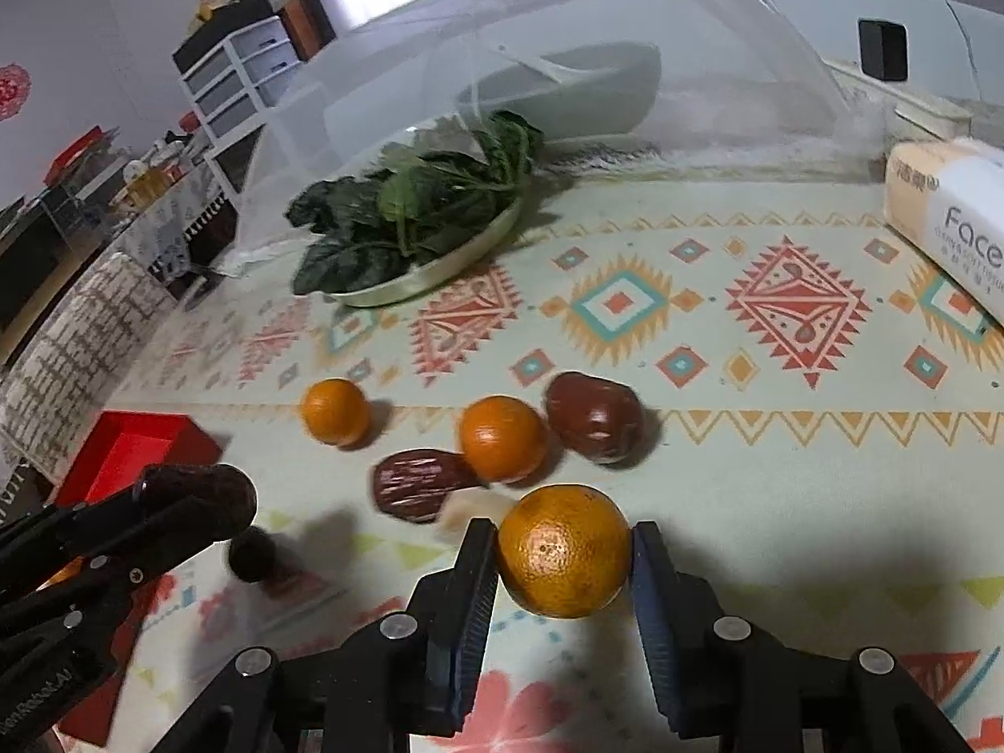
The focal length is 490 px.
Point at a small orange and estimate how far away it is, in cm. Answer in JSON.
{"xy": [501, 433], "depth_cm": 17.6}
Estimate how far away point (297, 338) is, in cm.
33.3
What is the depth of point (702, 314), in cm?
22.7
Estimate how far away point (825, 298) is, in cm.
21.1
